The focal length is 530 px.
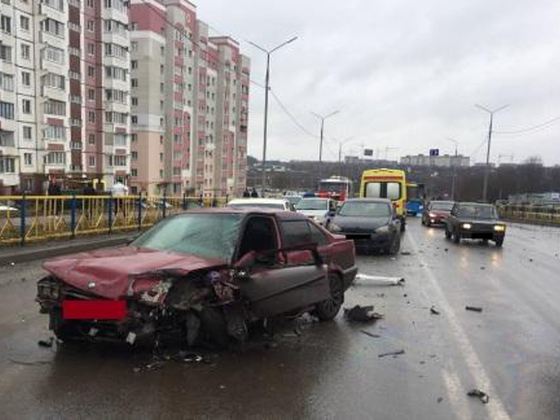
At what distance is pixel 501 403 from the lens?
4.35 m

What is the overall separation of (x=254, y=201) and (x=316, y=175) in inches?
1950

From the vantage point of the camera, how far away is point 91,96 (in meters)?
64.3

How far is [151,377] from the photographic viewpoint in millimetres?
4644

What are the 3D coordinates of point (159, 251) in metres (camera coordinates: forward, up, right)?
(5.69, -0.44, -1.29)

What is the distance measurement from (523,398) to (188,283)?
3.09 m

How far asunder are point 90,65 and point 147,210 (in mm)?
50575

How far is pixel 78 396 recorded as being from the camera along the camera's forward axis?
13.8 feet

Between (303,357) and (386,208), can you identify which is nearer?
(303,357)

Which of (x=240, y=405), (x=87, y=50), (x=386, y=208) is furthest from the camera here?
(x=87, y=50)

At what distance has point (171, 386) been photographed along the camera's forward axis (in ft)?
14.7

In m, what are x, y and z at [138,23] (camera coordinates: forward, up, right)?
(73.81, 25.67, -19.47)

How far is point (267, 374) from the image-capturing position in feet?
16.0

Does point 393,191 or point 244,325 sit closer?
point 244,325

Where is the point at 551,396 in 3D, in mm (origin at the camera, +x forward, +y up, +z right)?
(4528, -1583, 2311)

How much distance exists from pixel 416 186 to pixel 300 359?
39482mm

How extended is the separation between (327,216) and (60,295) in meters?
16.4

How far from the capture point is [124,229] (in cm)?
1750

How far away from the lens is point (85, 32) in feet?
205

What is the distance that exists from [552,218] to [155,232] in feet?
130

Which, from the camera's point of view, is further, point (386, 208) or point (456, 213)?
point (456, 213)

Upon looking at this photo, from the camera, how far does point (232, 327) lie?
5233mm

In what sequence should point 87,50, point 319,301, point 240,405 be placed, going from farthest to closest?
point 87,50, point 319,301, point 240,405
